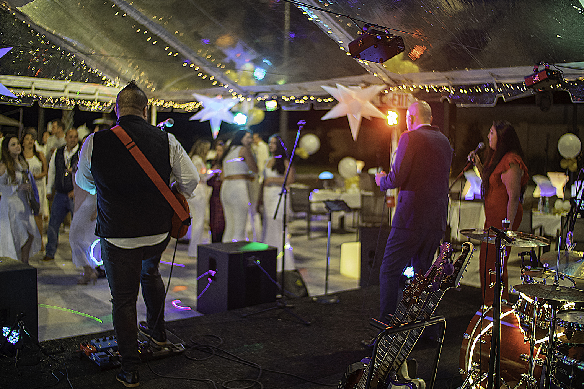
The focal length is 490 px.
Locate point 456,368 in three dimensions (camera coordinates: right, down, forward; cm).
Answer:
(115, 122, 341)

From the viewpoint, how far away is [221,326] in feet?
13.3

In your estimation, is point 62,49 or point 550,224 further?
point 550,224

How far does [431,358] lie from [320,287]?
2.33 metres

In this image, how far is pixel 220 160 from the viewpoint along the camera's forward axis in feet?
25.0

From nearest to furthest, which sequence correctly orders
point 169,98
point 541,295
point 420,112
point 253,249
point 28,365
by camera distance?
point 541,295
point 28,365
point 420,112
point 253,249
point 169,98

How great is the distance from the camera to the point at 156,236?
3059 mm

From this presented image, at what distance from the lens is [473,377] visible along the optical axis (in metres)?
2.87

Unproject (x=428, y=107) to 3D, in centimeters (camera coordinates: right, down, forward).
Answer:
(107, -68, 381)

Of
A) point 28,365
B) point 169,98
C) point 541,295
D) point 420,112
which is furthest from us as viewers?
point 169,98

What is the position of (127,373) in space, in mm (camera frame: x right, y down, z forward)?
(-991, 1079, 2932)

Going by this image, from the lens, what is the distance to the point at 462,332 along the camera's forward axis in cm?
415

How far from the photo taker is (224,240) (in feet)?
22.2

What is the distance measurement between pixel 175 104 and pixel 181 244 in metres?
3.06

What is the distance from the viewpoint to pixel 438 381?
3.17 metres

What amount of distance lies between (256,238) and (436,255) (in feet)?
8.78

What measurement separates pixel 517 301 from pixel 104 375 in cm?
266

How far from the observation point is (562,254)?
119 inches

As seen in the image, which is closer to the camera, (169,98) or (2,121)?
(2,121)

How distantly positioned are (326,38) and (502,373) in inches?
129

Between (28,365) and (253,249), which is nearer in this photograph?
(28,365)

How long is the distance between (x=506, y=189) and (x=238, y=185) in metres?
3.44

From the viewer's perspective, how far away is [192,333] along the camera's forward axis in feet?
12.7
